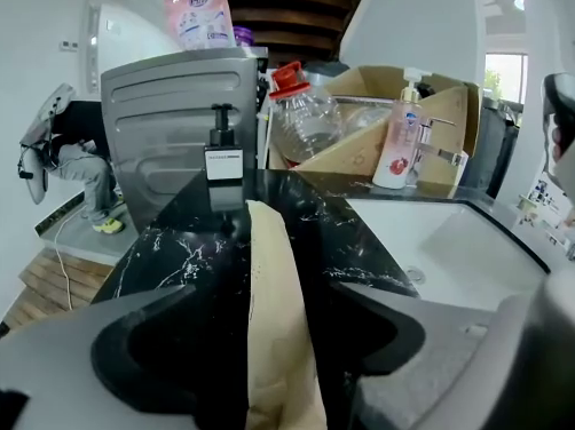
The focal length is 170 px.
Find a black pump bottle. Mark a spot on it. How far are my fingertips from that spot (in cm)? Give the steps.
Where the fingertips would meet: at (282, 279), depth ~ 11.0 cm
Black pump bottle: at (223, 158), depth ~ 29.4 cm
Ahead = object depth - fingertip depth = 29.4 - 11.0 = 18.4 cm
Right of the fingertips ~ -9.0 cm
Down from the fingertips ~ -12.6 cm
Distance = sqrt(ahead**2 + right**2 + down**2) = sqrt(18.4**2 + (-9.0)**2 + (-12.6)**2) = 24.0 cm
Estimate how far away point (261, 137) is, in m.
0.491
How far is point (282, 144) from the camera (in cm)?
57.2
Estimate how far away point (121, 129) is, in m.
0.432
